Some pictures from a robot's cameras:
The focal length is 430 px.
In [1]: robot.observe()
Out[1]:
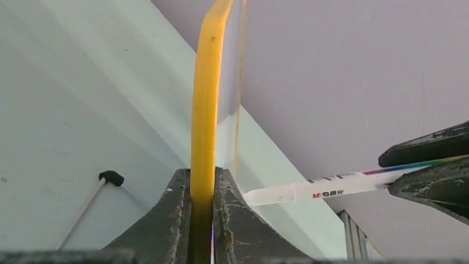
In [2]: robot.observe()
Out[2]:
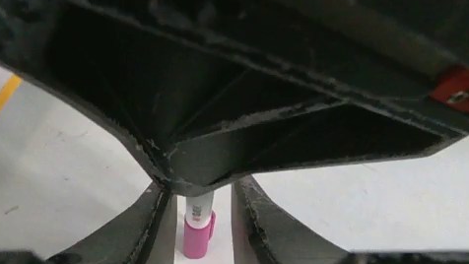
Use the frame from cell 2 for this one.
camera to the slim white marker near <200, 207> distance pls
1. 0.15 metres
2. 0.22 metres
1
